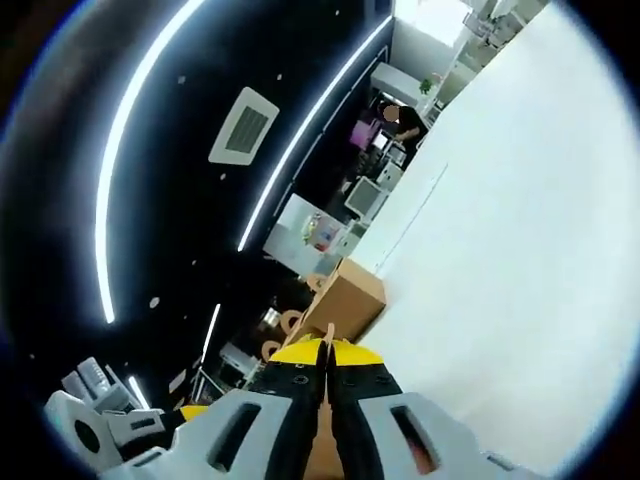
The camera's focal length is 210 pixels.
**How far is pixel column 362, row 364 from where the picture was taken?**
8.3 centimeters

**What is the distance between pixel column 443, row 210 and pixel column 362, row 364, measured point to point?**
26.9 centimeters

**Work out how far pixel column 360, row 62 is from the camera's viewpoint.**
368.9 centimeters

